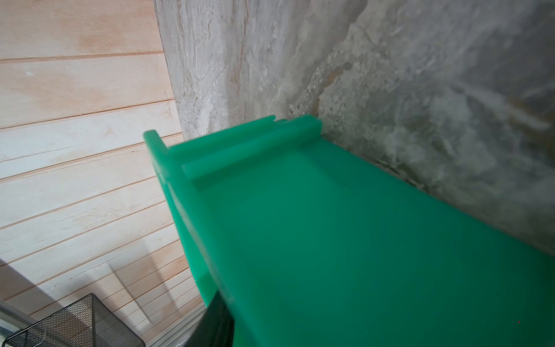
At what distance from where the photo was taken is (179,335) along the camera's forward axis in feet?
2.320

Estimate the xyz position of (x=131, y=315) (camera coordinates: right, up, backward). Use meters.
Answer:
(-0.391, -0.402, -0.572)

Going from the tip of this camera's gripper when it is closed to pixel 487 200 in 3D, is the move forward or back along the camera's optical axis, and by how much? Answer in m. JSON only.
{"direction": "back", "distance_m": 0.033}

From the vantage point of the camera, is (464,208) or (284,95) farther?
(284,95)

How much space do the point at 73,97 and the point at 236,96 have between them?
11.23 inches

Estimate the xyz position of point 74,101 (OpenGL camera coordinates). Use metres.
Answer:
(-0.282, 0.096, -0.287)

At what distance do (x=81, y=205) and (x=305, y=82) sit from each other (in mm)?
455

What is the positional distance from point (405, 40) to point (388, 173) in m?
0.046

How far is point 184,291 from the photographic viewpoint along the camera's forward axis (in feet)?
2.192

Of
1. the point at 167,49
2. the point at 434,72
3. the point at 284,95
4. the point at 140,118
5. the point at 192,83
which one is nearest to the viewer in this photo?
the point at 434,72

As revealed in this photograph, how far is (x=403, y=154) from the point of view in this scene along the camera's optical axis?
0.076 metres

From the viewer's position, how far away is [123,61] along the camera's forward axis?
0.296 metres

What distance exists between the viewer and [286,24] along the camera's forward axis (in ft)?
0.327

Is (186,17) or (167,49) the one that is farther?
(167,49)

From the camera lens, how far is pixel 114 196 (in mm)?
386

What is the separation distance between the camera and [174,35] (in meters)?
0.230

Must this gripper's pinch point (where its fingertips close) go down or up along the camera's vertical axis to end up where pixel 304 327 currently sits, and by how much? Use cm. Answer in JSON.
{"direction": "up", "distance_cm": 1.8}

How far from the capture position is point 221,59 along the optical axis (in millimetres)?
163

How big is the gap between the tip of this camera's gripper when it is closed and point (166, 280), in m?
0.633

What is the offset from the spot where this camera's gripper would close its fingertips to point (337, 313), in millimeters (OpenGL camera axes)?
(18, 19, 49)

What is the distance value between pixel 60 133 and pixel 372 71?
41.7 cm

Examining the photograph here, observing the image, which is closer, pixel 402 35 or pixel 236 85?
pixel 402 35

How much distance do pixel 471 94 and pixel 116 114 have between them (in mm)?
412

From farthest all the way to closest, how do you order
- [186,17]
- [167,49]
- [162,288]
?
1. [162,288]
2. [167,49]
3. [186,17]

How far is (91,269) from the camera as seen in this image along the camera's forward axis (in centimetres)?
43.1

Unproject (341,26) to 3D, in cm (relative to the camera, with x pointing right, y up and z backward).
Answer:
(3.1, 5.5, -7.9)

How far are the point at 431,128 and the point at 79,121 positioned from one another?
42.1cm
